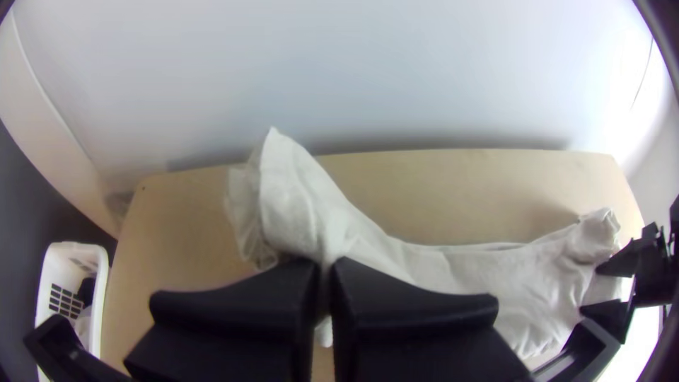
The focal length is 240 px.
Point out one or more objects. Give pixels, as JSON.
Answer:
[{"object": "shirt", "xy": [301, 198]}]

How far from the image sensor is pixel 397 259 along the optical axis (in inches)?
9.58

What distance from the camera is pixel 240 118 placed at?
0.42m

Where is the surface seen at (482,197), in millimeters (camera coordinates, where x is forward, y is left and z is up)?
(282, -219, -3)

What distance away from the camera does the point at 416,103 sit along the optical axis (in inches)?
15.49

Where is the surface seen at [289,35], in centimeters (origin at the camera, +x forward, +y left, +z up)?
(29.5, 4.7, 23.2)

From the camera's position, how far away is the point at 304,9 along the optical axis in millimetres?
263

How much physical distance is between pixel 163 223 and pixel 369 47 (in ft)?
1.34

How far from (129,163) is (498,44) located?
868 millimetres

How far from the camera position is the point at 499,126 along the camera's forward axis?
1.372 feet

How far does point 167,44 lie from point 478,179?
0.52 meters

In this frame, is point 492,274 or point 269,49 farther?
point 269,49

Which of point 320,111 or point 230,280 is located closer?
point 230,280

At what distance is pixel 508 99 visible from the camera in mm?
361

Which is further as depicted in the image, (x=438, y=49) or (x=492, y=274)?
(x=438, y=49)

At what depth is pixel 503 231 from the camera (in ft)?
0.82

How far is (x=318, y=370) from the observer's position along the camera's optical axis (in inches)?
7.63

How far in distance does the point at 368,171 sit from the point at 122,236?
0.41 m
